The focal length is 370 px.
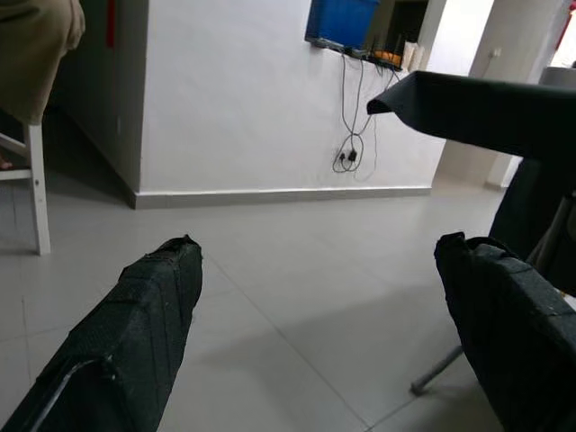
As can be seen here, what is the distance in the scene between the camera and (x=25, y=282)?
1.009 metres

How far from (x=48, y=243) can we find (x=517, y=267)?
135.9cm

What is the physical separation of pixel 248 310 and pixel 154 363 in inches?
41.67

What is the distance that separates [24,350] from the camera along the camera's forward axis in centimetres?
80.7

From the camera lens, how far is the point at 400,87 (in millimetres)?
630

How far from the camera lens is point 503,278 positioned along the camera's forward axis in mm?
73

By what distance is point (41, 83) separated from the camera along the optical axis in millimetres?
906

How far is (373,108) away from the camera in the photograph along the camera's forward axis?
2.181 feet

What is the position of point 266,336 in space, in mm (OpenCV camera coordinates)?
(-57, 335, 998)

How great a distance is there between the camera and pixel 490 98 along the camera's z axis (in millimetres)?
557

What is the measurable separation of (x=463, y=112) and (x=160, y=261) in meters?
0.613

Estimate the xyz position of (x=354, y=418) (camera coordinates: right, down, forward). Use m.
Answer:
(0.149, 0.459, 0.813)

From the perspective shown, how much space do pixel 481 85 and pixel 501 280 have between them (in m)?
0.600

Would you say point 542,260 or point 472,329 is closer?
point 472,329

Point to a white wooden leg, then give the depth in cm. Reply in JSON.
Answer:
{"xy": [36, 189], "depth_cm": 108.2}

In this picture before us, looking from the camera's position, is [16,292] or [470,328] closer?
[470,328]

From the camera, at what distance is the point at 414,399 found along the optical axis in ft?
2.917
